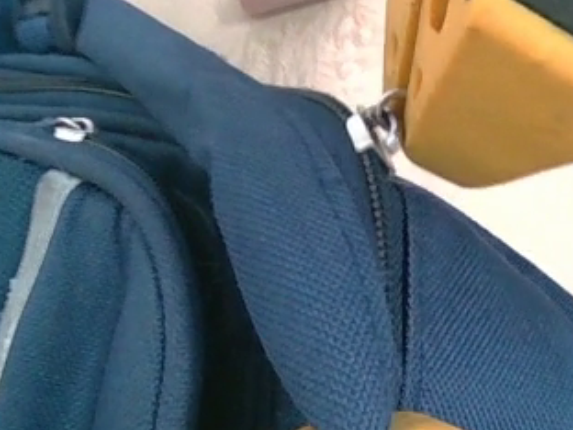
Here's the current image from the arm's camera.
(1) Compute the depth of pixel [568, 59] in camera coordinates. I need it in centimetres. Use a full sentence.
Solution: The z-distance from the camera to pixel [568, 59] is 7.4 centimetres.
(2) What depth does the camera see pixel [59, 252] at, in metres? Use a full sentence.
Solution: The camera sees pixel [59, 252] at a depth of 0.163 metres.
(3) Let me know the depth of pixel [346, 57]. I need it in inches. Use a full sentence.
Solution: Relative to the camera, pixel [346, 57] sits at a depth of 12.8 inches.
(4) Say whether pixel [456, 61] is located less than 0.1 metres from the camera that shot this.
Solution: yes
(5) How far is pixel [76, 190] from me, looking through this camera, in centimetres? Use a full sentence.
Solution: The distance from the camera to pixel [76, 190] is 16.9 centimetres.
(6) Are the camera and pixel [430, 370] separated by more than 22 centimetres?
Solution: no
